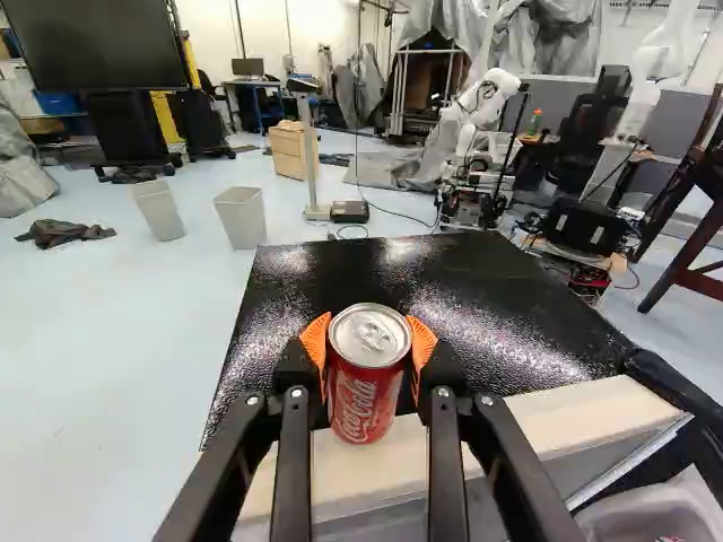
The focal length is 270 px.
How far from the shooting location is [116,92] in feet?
8.511

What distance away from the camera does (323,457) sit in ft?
0.690

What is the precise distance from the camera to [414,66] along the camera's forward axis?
4.227 metres

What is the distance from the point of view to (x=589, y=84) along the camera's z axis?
2.362 metres

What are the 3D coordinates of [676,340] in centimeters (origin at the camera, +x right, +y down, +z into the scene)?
(162.3, 31.1, 140.5)

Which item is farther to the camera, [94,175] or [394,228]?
[94,175]

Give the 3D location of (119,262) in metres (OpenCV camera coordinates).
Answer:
(-1.742, -0.136, 1.825)

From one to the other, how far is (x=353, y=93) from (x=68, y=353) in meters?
7.327

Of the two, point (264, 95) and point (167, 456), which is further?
point (264, 95)

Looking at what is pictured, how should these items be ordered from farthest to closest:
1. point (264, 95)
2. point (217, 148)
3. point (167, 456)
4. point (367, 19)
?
point (367, 19)
point (264, 95)
point (217, 148)
point (167, 456)

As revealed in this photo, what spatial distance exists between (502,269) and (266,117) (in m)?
6.863

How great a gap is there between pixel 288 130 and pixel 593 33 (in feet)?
11.146

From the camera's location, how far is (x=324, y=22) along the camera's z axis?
19.797ft

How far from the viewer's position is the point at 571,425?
235 mm

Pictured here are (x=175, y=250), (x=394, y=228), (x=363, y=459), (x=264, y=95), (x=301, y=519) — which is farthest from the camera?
(x=264, y=95)

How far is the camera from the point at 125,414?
39.57 inches

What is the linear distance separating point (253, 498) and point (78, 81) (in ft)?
13.553

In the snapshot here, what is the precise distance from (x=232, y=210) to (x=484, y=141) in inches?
82.15

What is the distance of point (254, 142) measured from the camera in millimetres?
5103

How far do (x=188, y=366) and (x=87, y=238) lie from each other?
71.54 inches

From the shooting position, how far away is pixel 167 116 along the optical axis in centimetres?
385.4

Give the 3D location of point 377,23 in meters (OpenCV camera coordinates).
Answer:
(0.118, -6.368, 6.522)
